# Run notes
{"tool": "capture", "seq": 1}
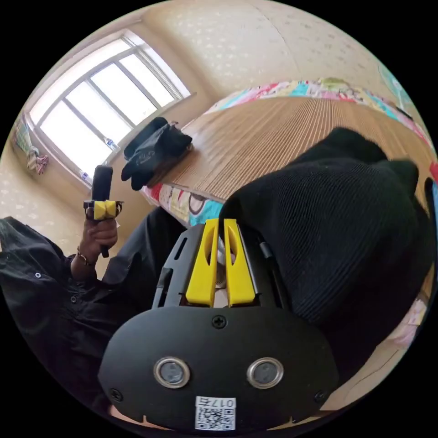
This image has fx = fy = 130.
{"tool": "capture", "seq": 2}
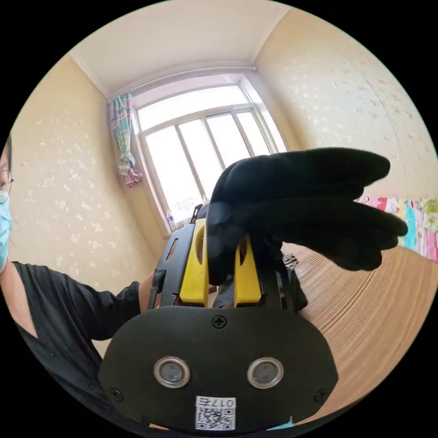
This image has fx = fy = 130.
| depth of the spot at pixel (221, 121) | 1671 mm. |
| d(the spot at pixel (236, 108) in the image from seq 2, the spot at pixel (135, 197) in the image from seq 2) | 2165 mm. |
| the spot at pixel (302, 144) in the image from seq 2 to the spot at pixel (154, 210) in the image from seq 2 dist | 2492 mm. |
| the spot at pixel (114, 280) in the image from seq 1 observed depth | 293 mm. |
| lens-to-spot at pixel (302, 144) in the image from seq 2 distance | 1593 mm. |
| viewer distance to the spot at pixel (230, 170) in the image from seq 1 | 331 mm. |
